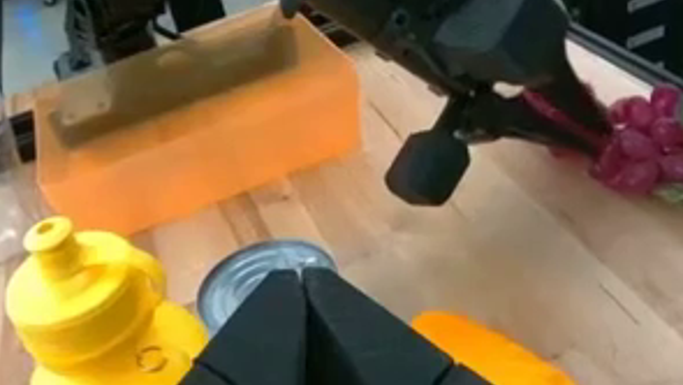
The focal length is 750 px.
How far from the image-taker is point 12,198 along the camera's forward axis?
644 millimetres

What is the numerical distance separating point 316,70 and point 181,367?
0.379 m

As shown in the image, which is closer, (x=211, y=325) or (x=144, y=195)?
(x=211, y=325)

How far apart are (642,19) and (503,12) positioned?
52.7 centimetres

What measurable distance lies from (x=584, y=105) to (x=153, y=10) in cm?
38.3

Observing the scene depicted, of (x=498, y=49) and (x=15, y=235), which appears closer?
(x=498, y=49)

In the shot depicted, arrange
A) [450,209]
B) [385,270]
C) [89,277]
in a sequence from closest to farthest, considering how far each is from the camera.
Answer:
[89,277]
[385,270]
[450,209]

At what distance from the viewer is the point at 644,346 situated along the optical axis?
0.406m

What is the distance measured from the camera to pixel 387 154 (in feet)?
1.936

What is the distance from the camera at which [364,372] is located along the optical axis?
0.248 feet

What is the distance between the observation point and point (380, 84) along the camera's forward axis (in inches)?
26.67

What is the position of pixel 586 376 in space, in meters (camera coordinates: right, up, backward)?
(0.120, -0.091, -0.396)

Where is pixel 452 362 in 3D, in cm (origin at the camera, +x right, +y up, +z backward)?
(1.1, -1.7, -7.9)

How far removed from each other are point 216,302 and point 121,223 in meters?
0.154

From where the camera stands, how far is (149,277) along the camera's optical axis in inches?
9.85

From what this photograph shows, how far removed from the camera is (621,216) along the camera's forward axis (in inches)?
19.13

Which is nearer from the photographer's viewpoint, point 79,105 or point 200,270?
point 200,270

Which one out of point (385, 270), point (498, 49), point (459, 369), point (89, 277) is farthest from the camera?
point (385, 270)

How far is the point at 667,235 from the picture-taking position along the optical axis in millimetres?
466

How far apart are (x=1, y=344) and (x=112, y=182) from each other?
0.137m

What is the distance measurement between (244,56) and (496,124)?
0.316 m

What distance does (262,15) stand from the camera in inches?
27.74

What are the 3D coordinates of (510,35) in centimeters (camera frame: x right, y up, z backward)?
(8.3, 7.9, -38.8)
